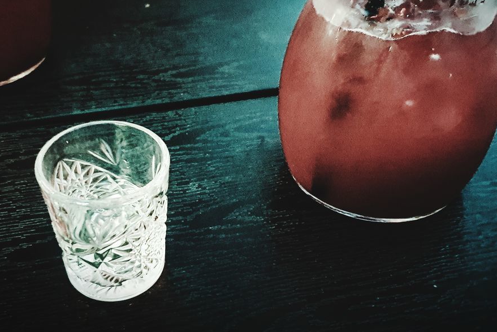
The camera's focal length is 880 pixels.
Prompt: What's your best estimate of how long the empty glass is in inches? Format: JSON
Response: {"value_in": 3.8}

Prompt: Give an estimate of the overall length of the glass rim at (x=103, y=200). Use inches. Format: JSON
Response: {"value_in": 2.8}

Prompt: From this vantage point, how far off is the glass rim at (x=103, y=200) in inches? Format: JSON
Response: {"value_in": 17.3}

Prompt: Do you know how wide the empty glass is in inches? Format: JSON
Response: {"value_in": 2.5}

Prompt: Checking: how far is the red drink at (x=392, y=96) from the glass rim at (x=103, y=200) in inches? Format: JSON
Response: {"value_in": 6.2}

